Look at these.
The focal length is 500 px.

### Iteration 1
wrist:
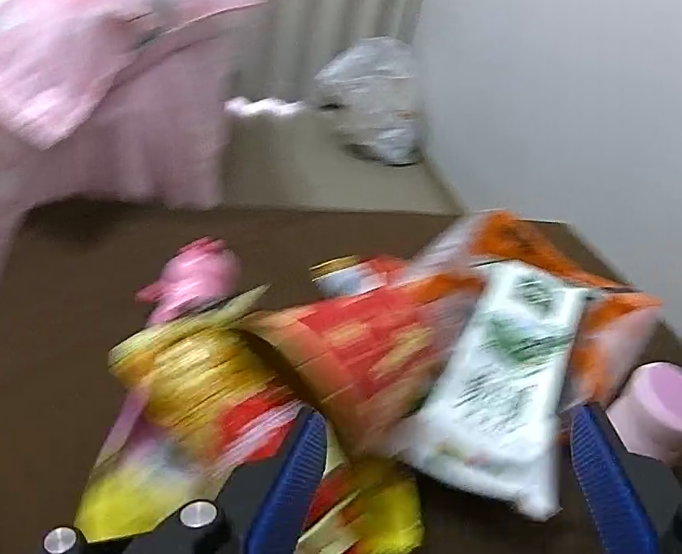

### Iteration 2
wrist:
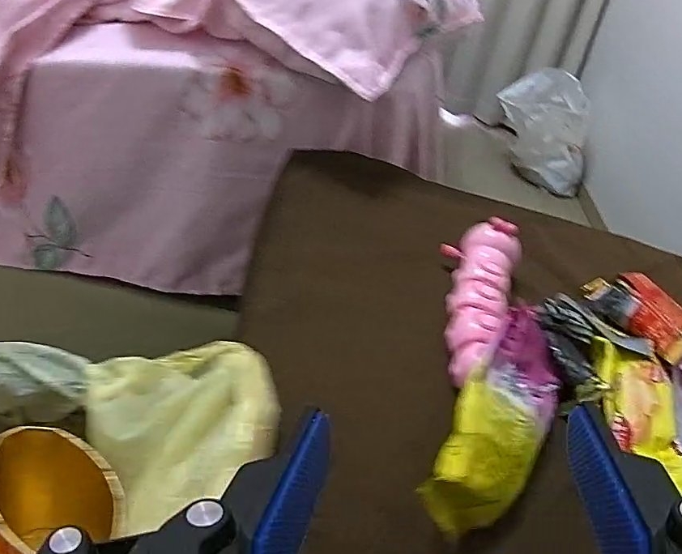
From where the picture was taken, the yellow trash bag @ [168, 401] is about two hundred millimetres away.
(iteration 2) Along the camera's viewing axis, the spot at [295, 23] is three hundred fifty-five millimetres out.
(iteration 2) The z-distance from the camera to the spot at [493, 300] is two hundred seventy-one millimetres.
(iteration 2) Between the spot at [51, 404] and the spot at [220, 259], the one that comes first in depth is the spot at [51, 404].
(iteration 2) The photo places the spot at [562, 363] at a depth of two hundred forty-seven millimetres.
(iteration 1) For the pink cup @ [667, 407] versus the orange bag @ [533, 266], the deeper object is the orange bag.
